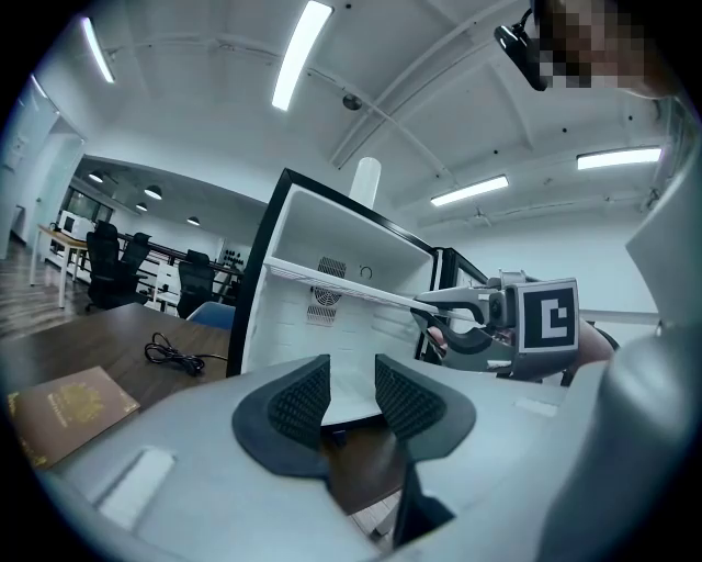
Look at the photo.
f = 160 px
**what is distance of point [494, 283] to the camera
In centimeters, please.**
I'd estimate 16.4 centimeters.

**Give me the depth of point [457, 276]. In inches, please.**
Close to 14.7 inches.

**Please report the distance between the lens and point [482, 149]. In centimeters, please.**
About 161.9 centimeters from the camera.

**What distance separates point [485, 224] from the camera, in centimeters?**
The camera is 277.7 centimeters from point [485, 224].

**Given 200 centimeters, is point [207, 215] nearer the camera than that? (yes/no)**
No.

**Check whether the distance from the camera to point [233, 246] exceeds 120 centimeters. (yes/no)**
Yes.

